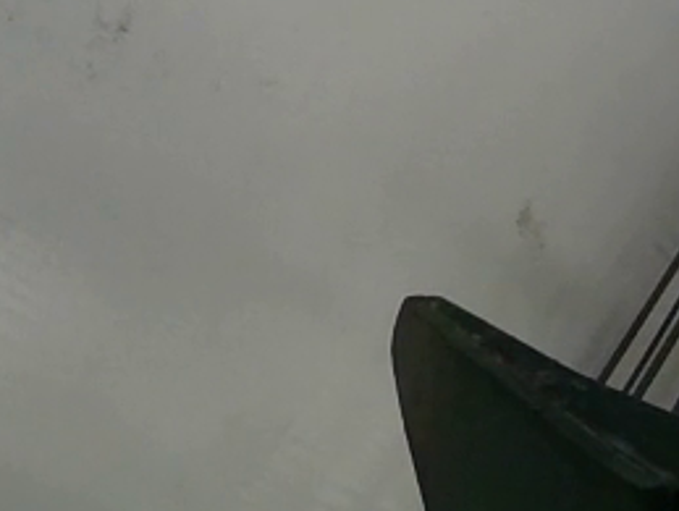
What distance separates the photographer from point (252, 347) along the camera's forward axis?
0.373 m

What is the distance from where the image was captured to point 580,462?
0.315 ft

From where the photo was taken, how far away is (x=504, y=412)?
113 millimetres

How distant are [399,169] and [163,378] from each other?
0.419 ft

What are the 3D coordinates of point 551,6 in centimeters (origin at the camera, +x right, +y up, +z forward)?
(8.9, 10.8, 46.1)

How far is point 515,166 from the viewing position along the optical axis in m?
0.445

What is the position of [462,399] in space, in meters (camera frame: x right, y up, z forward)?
(0.014, -0.017, 0.127)

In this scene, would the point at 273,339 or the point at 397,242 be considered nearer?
the point at 273,339

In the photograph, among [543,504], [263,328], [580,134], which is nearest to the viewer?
[543,504]

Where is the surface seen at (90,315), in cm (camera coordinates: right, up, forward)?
(-8.3, -2.0, 33.8)

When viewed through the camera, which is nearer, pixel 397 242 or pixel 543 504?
pixel 543 504

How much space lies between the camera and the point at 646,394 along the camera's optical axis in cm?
47.6

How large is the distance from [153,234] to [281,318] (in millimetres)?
59

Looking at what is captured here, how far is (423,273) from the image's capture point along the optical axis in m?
0.416

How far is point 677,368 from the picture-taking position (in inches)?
19.20

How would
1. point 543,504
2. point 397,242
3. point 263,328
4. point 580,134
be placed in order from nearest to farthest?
point 543,504 → point 263,328 → point 397,242 → point 580,134

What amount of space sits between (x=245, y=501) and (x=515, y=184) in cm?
17.4

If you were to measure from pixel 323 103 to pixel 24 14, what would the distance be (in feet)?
0.393

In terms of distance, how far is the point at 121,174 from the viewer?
0.347 meters

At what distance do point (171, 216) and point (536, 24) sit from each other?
0.629ft

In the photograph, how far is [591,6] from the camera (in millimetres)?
474

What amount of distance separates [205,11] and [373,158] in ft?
0.287

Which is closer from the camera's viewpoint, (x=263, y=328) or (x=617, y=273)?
(x=263, y=328)
